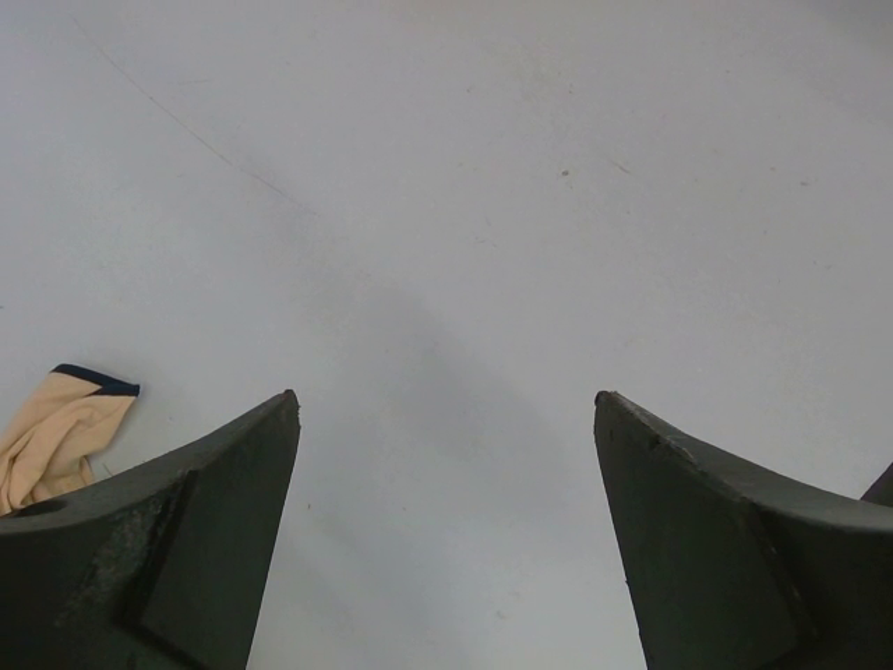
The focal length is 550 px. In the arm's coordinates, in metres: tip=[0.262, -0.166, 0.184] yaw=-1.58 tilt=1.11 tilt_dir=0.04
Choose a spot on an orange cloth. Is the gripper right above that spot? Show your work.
Orange cloth: pixel (76, 411)
Spot straight below the gripper: (478, 435)
Gap right in the image ≈ -0.226 m
Gap up in the image ≈ 0.014 m
Image right, in the arm's axes = (cos(yaw), sin(yaw)) = (cos(-1.58), sin(-1.58)) = (-0.009, -1.000)
Image up, in the arm's axes = (-sin(yaw), cos(yaw)) = (1.000, -0.009)
Move = gap right × image right + gap up × image up = -0.226 × (-0.009, -1.000) + 0.014 × (1.000, -0.009) = (0.016, 0.226) m
New position = tip + move = (0.262, -0.166) + (0.016, 0.226) = (0.278, 0.060) m
Length of the move = √(0.016² + 0.226²) = 0.227 m
Lined up (within 0.02 m)? 0.227 ≥ 0.02, so no
